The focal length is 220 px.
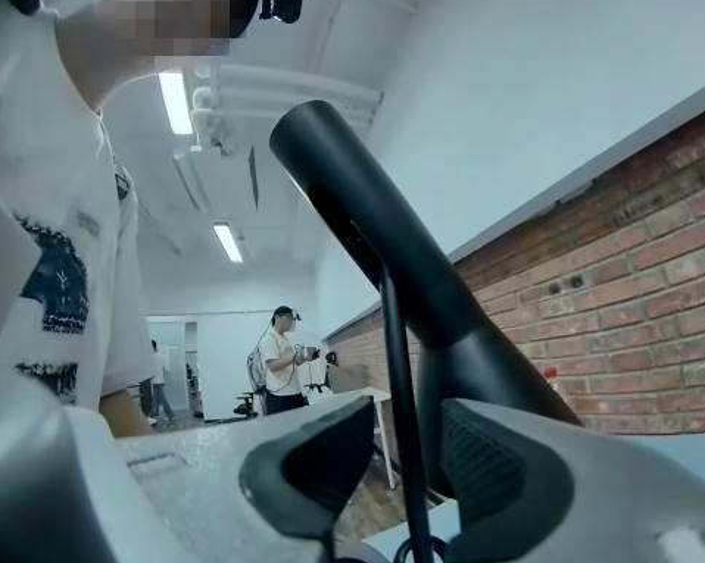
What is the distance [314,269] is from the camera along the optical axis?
4.64 meters

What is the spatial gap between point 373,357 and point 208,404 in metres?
4.03

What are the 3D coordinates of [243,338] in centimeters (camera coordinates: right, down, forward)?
(-217.2, 109.7, 425.3)

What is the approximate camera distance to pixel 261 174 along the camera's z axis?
2.38m

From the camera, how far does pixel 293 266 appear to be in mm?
4701

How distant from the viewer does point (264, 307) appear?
444.2cm

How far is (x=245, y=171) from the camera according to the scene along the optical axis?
2045mm

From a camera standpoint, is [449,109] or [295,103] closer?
[449,109]

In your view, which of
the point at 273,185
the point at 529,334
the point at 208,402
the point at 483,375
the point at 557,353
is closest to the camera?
the point at 483,375

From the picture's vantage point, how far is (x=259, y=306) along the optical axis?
443.8 centimetres

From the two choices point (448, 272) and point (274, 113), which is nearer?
point (448, 272)

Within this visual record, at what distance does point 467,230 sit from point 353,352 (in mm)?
2186

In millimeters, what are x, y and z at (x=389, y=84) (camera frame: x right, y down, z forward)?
(183, -1348, 1229)

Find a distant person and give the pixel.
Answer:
[280,353]

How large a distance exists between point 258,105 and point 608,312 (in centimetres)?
215.5

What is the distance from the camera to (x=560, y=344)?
449 mm

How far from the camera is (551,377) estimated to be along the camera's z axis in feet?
1.29

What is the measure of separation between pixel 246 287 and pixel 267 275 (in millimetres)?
476
